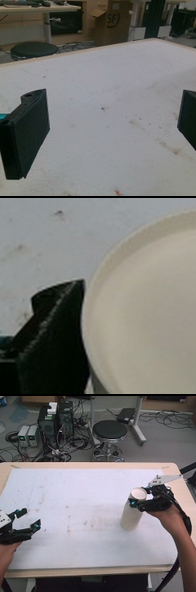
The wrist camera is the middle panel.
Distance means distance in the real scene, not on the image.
Query: Say how far the point at x=12, y=307 is from the point at x=176, y=383. No need to be exact.
Result: 26 cm
Query: Say how far the point at x=195, y=234 is from the point at x=42, y=208. No need to be exact.
Result: 31 cm
Query: Say how far the point at x=88, y=206 is from the point at x=112, y=262. No need to be exact.
Result: 30 cm
Query: Can you tell how far the point at x=195, y=234 is from the camera? No need to be exact.
Result: 11 cm
Query: quick q: the point at x=42, y=208 farther from cam than the point at x=176, y=383? Reply YES or NO.
Result: YES
Query: distance camera the point at x=88, y=206
No need to be exact.
Result: 39 cm
Query: Is the point at x=112, y=262 or is the point at x=12, y=307 the farther one from the camera?
Result: the point at x=12, y=307
